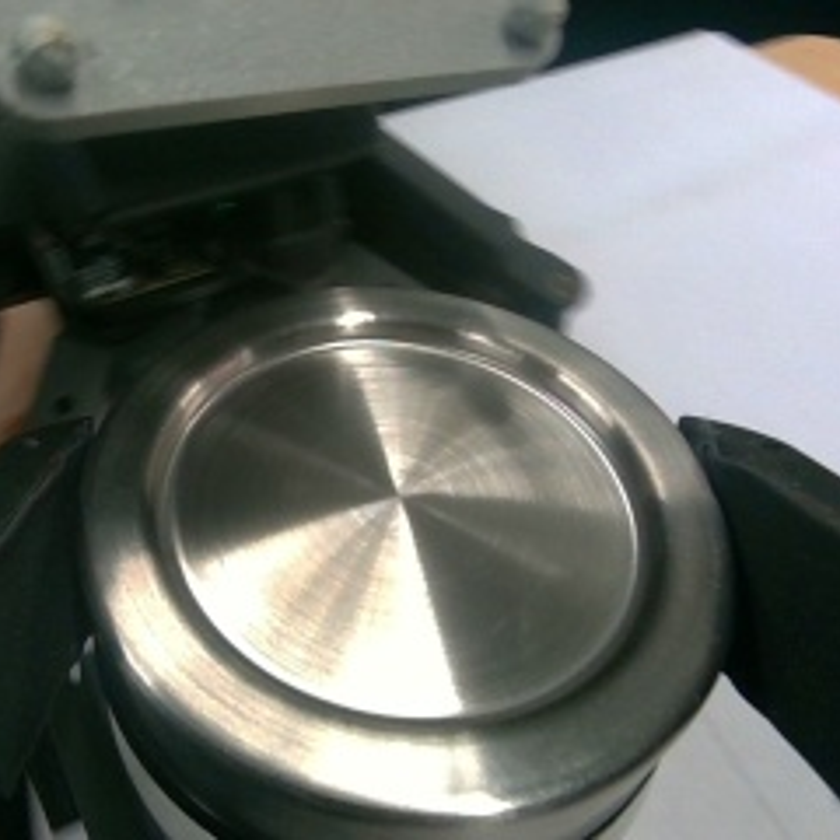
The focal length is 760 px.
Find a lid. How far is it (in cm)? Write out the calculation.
Pixel: (397, 526)
Endpoints: (92, 563), (722, 563)
Span in pixels = 722 − 92 = 630 px
Actual span ≈ 6.2 cm
Depth = focal length × actual span ÷ span in pixels = 760 × 6.2 ÷ 630 = 7.5 cm
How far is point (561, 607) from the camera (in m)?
0.072
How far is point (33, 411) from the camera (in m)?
0.116
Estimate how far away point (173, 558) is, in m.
0.074
